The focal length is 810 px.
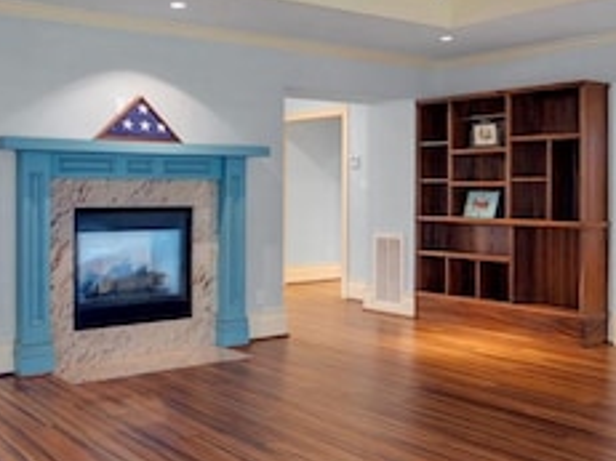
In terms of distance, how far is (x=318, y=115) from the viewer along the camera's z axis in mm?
10361

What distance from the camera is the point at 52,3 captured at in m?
5.47

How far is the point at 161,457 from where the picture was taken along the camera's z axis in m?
3.90

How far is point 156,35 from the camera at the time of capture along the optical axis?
6.09 m

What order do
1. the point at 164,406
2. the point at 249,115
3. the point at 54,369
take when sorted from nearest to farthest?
the point at 164,406, the point at 54,369, the point at 249,115

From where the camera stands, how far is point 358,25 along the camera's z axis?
20.4 feet

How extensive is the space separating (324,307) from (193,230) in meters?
2.62

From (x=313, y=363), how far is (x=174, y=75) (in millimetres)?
2448

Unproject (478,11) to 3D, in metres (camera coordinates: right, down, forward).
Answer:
(1.30, -1.68, 6.10)

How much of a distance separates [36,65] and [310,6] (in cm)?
197

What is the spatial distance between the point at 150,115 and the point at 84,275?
129cm

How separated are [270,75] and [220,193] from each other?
1150mm

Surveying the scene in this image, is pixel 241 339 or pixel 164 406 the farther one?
pixel 241 339

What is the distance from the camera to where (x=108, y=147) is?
5.74 meters

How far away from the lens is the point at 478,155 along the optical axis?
7.77 metres

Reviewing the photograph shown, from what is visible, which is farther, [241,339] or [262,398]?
[241,339]

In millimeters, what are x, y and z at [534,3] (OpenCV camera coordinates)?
(1605, -1617, 5663)

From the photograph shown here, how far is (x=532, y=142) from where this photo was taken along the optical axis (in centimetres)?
721

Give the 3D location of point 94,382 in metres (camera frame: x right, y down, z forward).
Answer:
(-1.41, 0.99, 5.37)

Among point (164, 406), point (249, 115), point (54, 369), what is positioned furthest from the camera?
point (249, 115)

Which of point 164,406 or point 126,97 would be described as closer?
point 164,406

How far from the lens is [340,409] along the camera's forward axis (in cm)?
474

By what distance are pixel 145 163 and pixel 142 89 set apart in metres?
0.58
